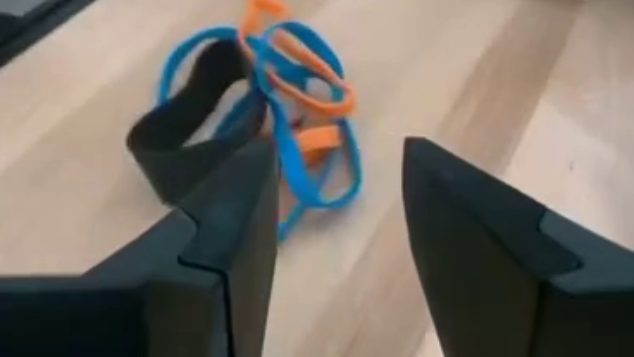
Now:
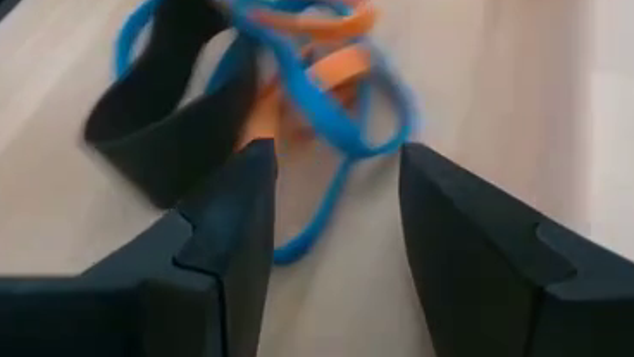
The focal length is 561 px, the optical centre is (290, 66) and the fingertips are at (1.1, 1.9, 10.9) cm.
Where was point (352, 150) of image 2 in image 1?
[307, 201]
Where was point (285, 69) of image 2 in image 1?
[277, 127]
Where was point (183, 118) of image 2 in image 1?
[194, 151]
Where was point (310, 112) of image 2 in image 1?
[288, 170]
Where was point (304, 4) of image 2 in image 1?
[310, 74]
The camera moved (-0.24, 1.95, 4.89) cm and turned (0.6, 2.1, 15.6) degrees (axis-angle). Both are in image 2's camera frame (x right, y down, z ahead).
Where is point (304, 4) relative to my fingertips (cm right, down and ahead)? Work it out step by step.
In image 1: (310, 74)
Lens distortion: small
With the camera's turn undone = (310, 74) rotated by (-0.6, -2.1, -15.6) degrees = (292, 77)
Disparity in y = 77 - 4 = 73 px
Pixels from centre = 77 - 66 = 11 px
Depth = (focal length * move down - pixels from centre * move ahead) / disparity = (561 * 1.95 - 11 * 4.89) / 73 = (1093.95 - 53.79) / 73 = 1040.16 / 73 = 14.2 cm
Right of the camera = (x - centre x) * depth / focal length = (304 - 290) * 14.2 / 561 = 0.4 cm
Down from the camera = (y - centre y) * depth / focal length = (4 - 66) * 14.2 / 561 = -1.6 cm
From the fingertips = (right, down, depth) - fingertips = (0.4, -1.6, 14.2) - (1.1, 1.9, 10.9) = (-0.7, -3.5, 3.3) cm
Between the fingers? no
